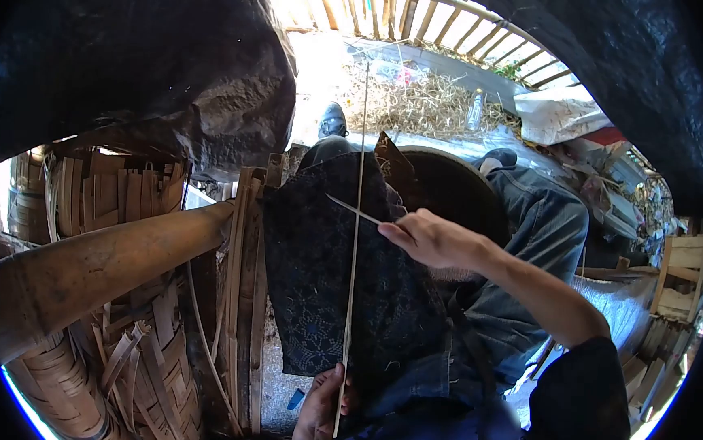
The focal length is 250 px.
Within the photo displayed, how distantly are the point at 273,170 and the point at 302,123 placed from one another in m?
0.62

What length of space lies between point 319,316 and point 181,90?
0.49 meters

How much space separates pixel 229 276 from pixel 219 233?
10.9 cm

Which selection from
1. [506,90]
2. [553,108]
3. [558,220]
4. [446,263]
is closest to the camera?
[446,263]

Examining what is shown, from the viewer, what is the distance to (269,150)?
678mm

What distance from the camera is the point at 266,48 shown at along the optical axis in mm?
354

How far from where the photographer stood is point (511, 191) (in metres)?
0.56

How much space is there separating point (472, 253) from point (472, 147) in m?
0.76

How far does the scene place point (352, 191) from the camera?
1.168 ft

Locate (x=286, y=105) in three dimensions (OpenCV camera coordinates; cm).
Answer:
(-15.8, -27.6, 54.3)

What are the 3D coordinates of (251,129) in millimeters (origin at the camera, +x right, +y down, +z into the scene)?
(-280, -249, 622)

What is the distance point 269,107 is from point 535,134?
105.8 centimetres

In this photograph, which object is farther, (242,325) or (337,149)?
(242,325)

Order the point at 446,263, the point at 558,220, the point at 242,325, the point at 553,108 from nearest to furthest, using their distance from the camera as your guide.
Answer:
1. the point at 446,263
2. the point at 558,220
3. the point at 242,325
4. the point at 553,108

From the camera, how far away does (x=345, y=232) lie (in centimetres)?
33.9

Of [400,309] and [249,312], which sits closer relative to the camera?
[400,309]

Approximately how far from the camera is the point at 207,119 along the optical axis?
572 millimetres

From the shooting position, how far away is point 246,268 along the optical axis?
45.2cm

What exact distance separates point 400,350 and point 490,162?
0.64 metres

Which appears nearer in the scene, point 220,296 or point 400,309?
point 400,309

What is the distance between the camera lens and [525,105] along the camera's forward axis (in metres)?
0.77

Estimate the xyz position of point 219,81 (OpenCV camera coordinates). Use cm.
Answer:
(-30.3, -31.2, 44.5)

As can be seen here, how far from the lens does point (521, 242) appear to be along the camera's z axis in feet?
1.36
